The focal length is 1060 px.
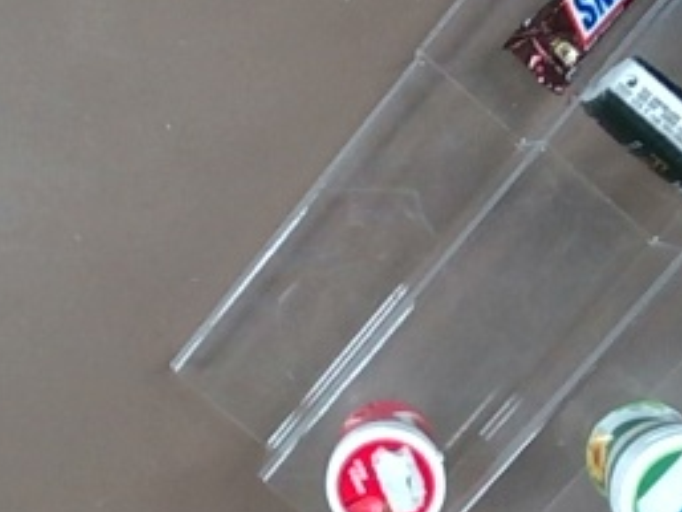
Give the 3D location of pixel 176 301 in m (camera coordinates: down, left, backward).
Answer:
(0.027, 0.095, -0.613)

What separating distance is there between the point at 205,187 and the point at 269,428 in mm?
144

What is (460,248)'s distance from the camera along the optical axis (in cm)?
60.0

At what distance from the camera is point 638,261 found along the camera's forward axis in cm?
59.8

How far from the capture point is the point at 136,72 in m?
0.605

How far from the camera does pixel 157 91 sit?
1.986ft

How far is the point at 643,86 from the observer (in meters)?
0.445

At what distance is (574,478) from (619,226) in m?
0.145

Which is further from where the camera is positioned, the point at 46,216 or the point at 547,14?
the point at 46,216

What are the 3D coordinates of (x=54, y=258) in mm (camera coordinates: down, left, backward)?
(2, 165, -614)

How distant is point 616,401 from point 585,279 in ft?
0.354

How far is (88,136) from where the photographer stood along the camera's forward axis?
60.9 cm

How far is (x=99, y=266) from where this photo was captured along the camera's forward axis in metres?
0.613

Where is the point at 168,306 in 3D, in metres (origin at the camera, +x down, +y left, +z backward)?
(0.030, 0.100, -0.613)

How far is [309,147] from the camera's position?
60.5 cm

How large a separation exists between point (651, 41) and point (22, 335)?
0.387m

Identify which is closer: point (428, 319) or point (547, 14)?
point (547, 14)

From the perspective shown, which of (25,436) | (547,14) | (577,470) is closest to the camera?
(547,14)

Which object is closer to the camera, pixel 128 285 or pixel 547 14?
pixel 547 14

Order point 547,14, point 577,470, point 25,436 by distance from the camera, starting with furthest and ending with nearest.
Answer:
point 25,436 → point 577,470 → point 547,14

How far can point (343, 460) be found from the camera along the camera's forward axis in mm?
426

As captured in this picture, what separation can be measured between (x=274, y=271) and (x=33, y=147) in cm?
15.3

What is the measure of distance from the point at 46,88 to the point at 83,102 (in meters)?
0.022
